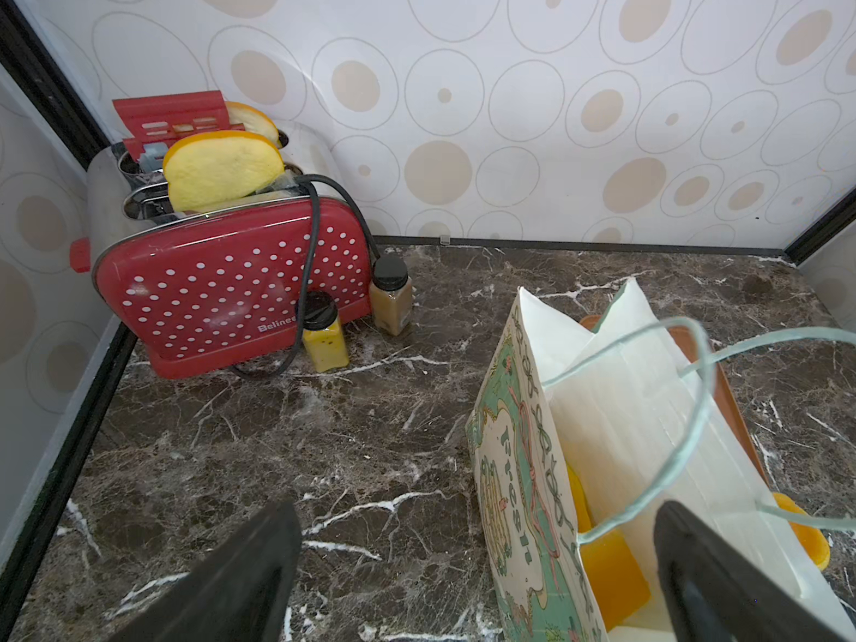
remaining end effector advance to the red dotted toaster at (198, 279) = 26 cm.
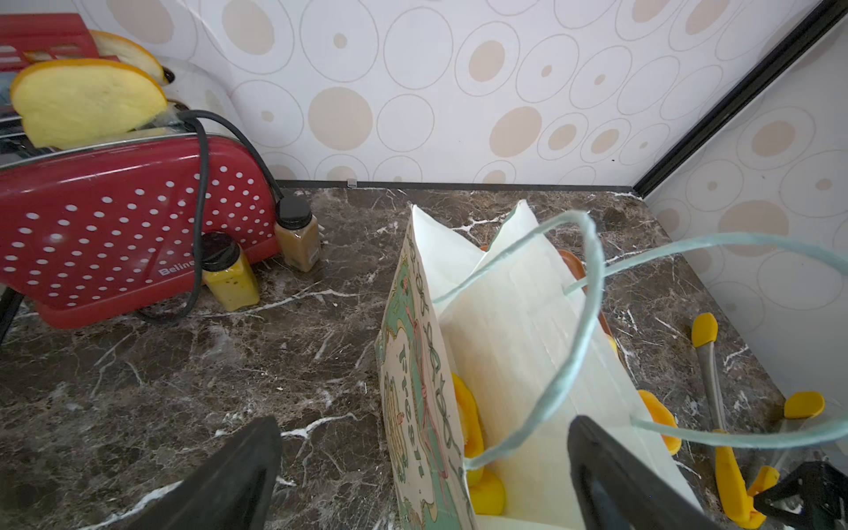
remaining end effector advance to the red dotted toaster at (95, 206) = 19 cm.
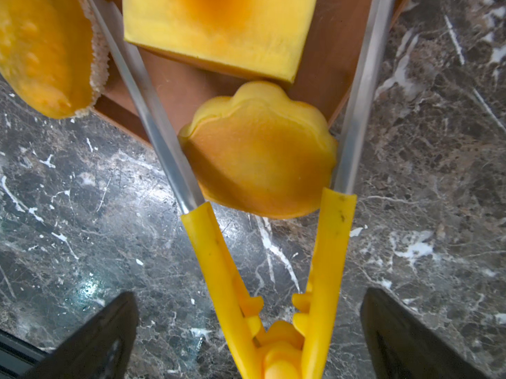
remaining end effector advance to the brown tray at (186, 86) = 11 cm.
